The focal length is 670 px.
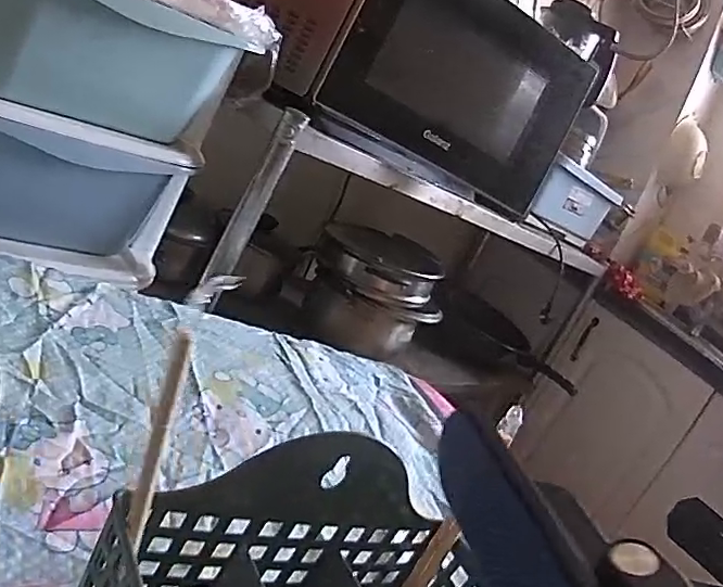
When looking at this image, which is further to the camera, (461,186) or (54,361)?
(461,186)

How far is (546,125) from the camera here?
949 mm

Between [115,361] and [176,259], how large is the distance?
21.71 inches

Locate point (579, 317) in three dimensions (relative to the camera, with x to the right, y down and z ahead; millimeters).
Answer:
(571, 66, 1684)

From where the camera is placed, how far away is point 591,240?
5.585 feet

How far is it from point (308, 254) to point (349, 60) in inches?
18.98

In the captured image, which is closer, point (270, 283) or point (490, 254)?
point (270, 283)

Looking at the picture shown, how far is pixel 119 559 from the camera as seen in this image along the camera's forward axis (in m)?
0.205

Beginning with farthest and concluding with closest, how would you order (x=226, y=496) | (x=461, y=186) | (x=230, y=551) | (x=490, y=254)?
(x=490, y=254) > (x=461, y=186) > (x=230, y=551) > (x=226, y=496)

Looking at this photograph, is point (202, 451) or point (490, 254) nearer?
point (202, 451)

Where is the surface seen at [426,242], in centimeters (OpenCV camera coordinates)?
(16.9, -12.9, 173.0)

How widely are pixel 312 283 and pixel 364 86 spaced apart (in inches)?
17.20

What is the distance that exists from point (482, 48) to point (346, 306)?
1.574ft

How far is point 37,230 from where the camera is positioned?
0.676 meters

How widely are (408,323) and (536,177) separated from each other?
342mm

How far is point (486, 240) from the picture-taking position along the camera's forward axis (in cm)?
189.4

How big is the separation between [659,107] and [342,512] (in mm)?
1927

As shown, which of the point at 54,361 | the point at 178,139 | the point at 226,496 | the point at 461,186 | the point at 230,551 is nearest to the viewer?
the point at 226,496

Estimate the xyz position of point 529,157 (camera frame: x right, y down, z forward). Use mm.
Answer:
(254, -194, 962)

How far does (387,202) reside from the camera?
155.5 cm

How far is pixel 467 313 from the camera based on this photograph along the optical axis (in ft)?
5.349

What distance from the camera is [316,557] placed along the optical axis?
0.289m

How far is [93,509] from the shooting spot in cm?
35.7
